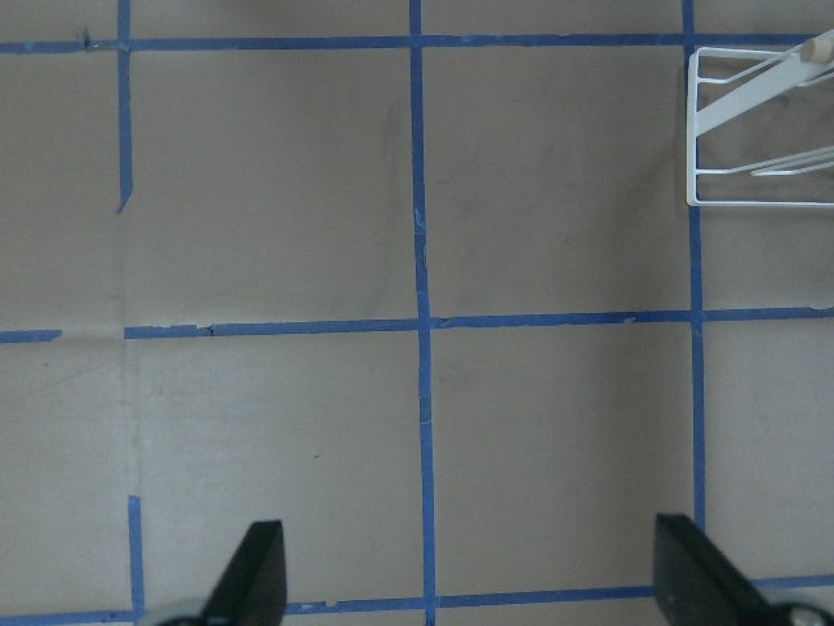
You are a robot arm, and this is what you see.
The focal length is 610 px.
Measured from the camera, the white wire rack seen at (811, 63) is 35.5 centimeters away.
